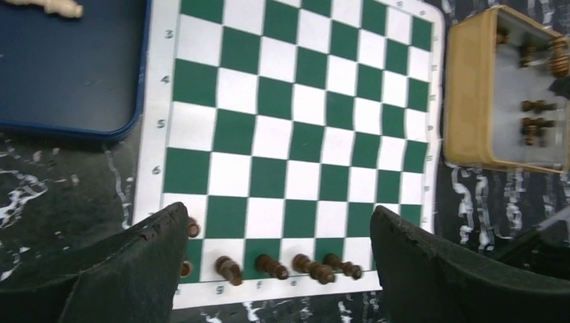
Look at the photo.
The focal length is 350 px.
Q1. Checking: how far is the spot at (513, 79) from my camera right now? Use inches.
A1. 19.5 inches.

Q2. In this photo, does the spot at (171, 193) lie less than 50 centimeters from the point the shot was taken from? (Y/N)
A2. Y.

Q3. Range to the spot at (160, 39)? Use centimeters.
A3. 27.8 centimeters.

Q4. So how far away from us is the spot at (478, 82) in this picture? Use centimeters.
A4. 39.6 centimeters.

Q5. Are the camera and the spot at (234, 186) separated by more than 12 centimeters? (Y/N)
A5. Y.

